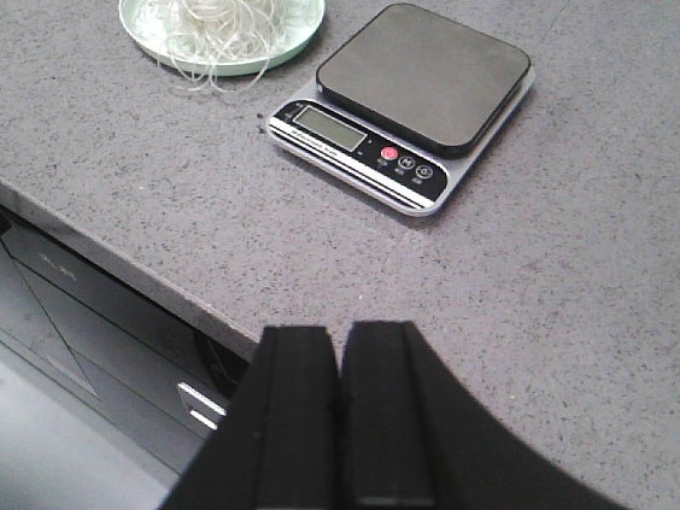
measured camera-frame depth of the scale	44.2 cm.
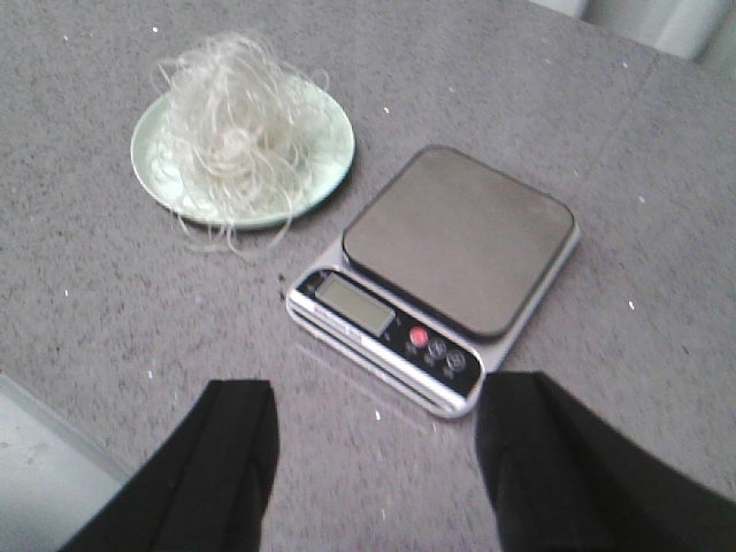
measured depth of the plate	49.5 cm.
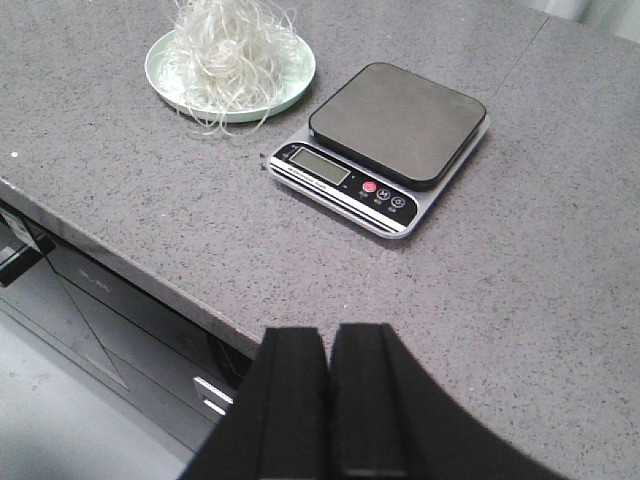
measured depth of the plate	54.9 cm.
